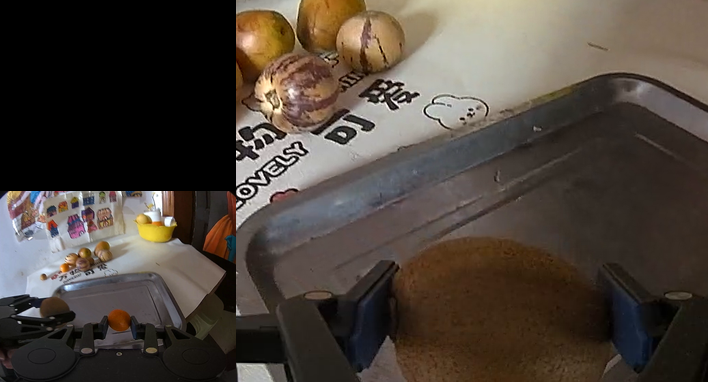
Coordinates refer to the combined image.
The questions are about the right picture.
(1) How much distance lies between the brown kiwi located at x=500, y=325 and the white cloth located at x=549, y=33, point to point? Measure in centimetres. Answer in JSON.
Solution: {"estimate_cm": 35.6}
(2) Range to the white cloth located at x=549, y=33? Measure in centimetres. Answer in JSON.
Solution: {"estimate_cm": 42.6}
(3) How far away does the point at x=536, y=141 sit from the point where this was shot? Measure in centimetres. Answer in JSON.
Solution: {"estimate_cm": 30.8}
